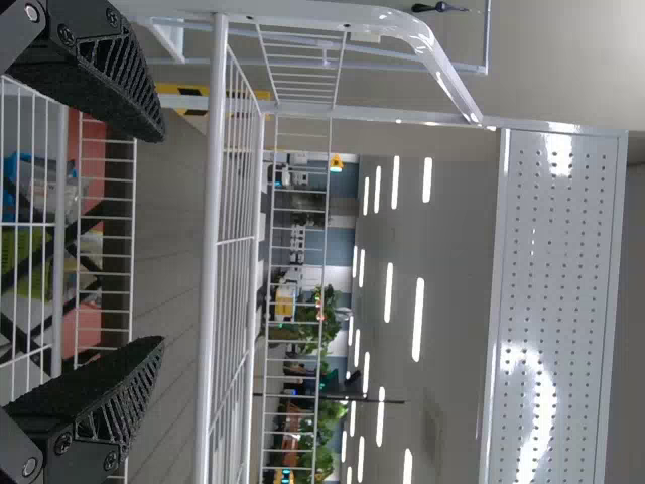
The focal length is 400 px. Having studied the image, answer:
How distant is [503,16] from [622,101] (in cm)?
57.3

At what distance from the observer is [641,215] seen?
176.6 cm

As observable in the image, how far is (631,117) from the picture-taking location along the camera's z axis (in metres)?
1.538

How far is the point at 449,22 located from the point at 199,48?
990 mm

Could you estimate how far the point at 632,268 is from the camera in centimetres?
180.1

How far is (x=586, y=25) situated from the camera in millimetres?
1539

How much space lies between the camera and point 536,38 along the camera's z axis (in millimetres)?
1543

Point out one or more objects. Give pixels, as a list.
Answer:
- pale panel (554, 301)
- top shelf (212, 261)

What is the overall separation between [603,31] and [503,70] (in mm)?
416

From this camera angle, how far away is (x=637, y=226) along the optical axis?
178.8 cm

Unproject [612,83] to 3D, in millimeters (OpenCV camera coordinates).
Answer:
(1141, -609, 1539)

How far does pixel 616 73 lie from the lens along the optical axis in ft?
5.045

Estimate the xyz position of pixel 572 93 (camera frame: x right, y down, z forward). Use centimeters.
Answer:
(98.8, -57.1, 154.2)

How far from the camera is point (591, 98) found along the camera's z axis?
1.540m

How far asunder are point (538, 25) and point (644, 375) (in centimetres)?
154.9
